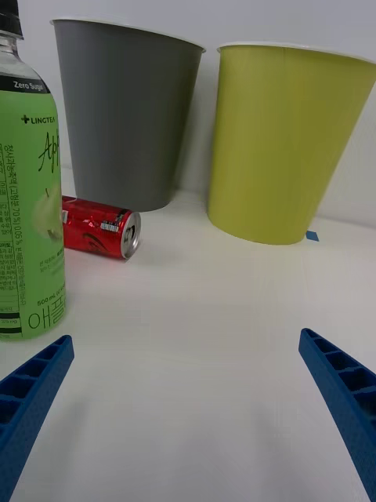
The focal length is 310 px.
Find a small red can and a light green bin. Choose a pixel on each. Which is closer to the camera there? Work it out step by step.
Small red can: pixel (100, 227), depth ≈ 31.0 cm
Light green bin: pixel (284, 141), depth ≈ 35.9 cm
Compare the depths: 31.0 < 35.9
Answer: small red can
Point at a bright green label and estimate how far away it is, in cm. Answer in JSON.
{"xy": [27, 204], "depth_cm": 17.4}
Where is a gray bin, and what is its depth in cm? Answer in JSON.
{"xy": [126, 114], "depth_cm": 38.4}
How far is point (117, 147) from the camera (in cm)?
40.7
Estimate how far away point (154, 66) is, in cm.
36.0
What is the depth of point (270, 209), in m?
0.40
